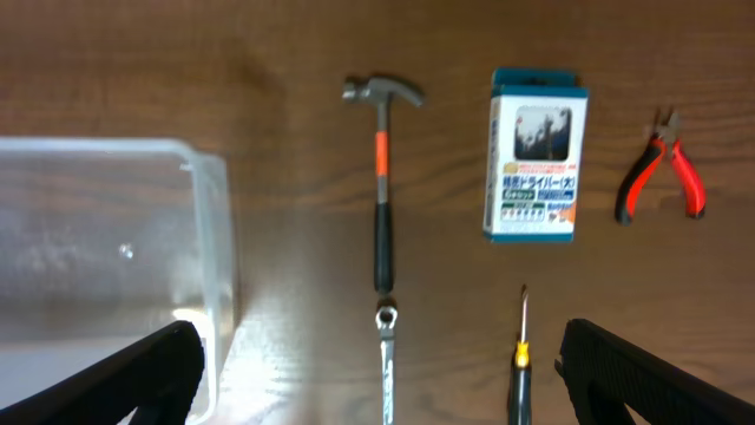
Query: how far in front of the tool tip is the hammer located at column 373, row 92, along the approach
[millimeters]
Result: 258 mm
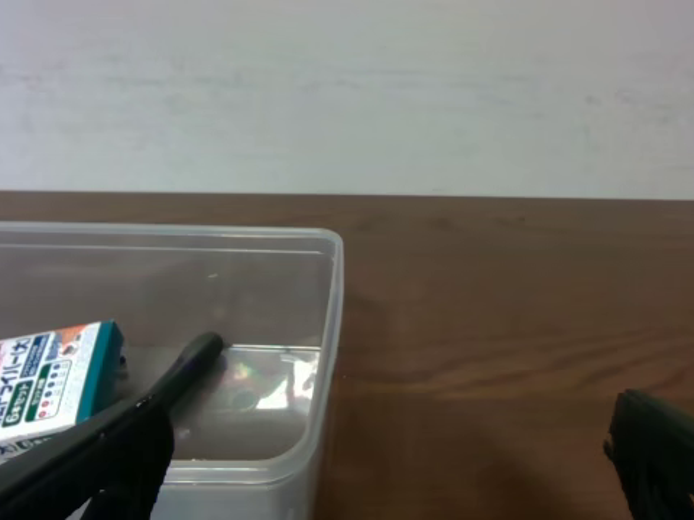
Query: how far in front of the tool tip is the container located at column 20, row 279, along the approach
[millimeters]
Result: 218 mm
